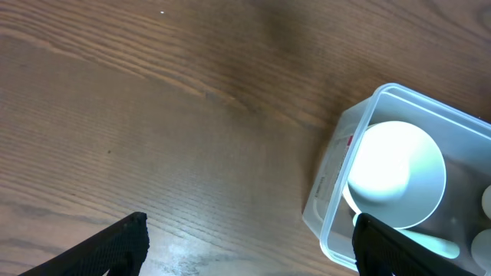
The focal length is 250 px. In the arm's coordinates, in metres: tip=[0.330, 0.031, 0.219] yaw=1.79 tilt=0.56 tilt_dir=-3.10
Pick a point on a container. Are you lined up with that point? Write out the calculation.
Container: pixel (459, 133)
Going straight down, the gripper lands at: (227, 181)
Gap right in the image ~ 0.272 m
Gap up in the image ~ 0.061 m
Image right, in the arm's axes = (cos(yaw), sin(yaw)) = (cos(1.79), sin(1.79)) = (-0.217, 0.976)
Image up, in the arm's axes = (-sin(yaw), cos(yaw)) = (-0.976, -0.217)
Move = gap right * image right + gap up * image up = 0.272 * (-0.217, 0.976) + 0.061 * (-0.976, -0.217) = (-0.119, 0.252) m
Target = tip + move = (0.330, 0.031) + (-0.119, 0.252) = (0.211, 0.283) m
Length of the move = sqrt((-0.119)**2 + 0.252**2) = 0.279 m
Lined up (within 0.02 m)? 0.279 >= 0.02, so no
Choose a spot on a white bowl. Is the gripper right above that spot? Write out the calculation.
White bowl: pixel (401, 198)
Going straight down, the gripper lands at: (227, 181)
Gap right in the image ~ 0.224 m
Gap up in the image ~ -0.021 m
Image right, in the arm's axes = (cos(yaw), sin(yaw)) = (cos(1.79), sin(1.79)) = (-0.217, 0.976)
Image up, in the arm's axes = (-sin(yaw), cos(yaw)) = (-0.976, -0.217)
Move = gap right * image right + gap up * image up = 0.224 * (-0.217, 0.976) + (-0.021) * (-0.976, -0.217) = (-0.028, 0.223) m
Target = tip + move = (0.330, 0.031) + (-0.028, 0.223) = (0.302, 0.254) m
Length of the move = sqrt((-0.028)**2 + 0.223**2) = 0.225 m
Lined up (within 0.02 m)? 0.225 >= 0.02, so no
